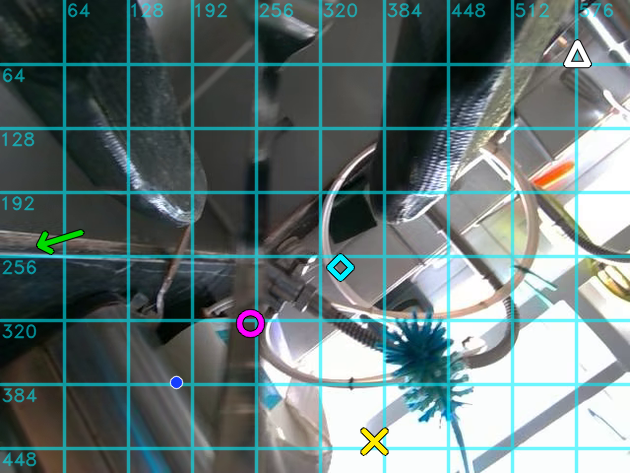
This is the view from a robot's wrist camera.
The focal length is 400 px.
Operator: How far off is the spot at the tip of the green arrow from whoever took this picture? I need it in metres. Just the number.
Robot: 0.220
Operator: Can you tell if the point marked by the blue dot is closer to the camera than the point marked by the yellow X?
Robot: Yep
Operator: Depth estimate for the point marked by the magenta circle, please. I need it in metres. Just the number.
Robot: 0.077
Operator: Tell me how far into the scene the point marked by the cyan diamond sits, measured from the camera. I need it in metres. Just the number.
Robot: 0.515
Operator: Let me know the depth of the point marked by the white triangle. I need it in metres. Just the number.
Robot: 0.461
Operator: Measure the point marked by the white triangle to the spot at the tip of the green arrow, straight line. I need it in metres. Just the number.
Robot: 0.572
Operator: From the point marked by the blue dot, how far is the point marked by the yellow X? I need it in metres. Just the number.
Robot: 0.317
